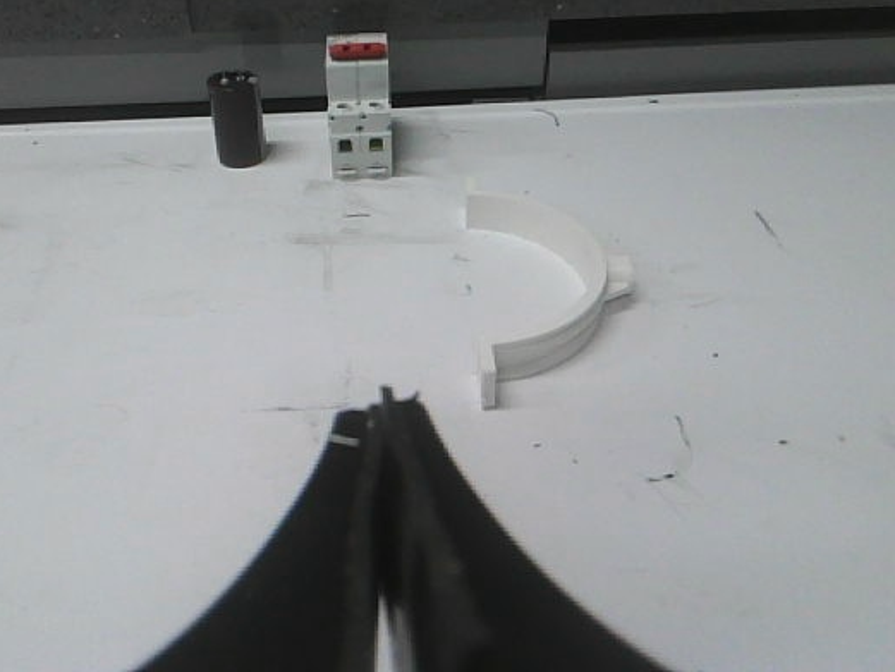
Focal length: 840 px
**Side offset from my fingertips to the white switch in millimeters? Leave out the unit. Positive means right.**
-11

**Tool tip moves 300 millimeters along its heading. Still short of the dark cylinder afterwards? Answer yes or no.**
yes

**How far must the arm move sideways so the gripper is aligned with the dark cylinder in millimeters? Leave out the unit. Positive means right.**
-83

